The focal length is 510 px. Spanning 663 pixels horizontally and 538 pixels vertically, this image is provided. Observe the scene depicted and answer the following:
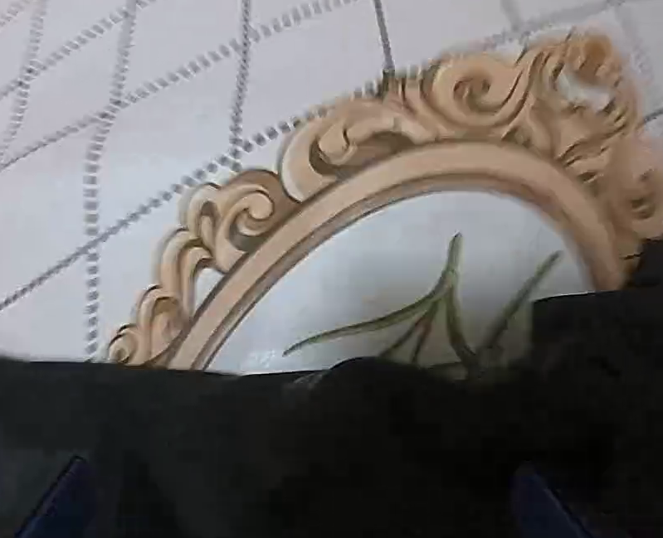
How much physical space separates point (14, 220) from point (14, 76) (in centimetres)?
8.3

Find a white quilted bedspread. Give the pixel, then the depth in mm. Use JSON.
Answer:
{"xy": [46, 144], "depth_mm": 193}

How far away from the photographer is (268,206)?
6.91 inches

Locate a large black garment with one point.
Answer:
(337, 492)

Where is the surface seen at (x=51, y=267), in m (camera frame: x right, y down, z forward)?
(-0.108, -0.002, 0.179)

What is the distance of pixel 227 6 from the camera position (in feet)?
0.670

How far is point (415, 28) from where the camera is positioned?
0.195 m

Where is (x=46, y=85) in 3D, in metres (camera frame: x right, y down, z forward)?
(-0.130, -0.088, 0.203)

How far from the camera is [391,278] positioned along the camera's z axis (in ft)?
0.537

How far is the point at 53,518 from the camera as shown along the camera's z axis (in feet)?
0.254

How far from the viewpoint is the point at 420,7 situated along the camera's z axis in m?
0.198

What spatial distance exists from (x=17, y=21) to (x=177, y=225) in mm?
173

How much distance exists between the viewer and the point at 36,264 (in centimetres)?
18.0

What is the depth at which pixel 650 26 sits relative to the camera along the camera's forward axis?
0.185 meters

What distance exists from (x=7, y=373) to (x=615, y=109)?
0.812ft

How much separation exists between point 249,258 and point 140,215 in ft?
0.154

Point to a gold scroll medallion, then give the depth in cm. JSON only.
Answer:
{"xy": [461, 136], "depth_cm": 17.6}
